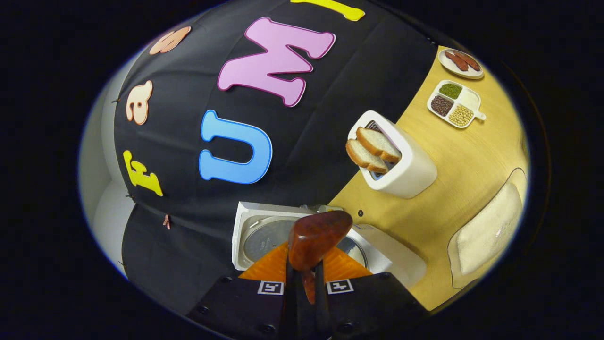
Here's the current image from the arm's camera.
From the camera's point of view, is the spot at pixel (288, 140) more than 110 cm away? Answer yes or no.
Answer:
No.
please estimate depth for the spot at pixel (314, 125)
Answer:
Approximately 51.4 cm.
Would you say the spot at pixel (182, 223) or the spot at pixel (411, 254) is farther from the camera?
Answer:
The spot at pixel (182, 223).
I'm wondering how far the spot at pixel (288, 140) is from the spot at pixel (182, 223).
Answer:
Approximately 91.1 cm.
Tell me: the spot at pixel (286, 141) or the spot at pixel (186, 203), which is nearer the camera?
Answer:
The spot at pixel (286, 141).
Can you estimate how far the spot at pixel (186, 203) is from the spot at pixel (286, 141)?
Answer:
Approximately 72.0 cm.
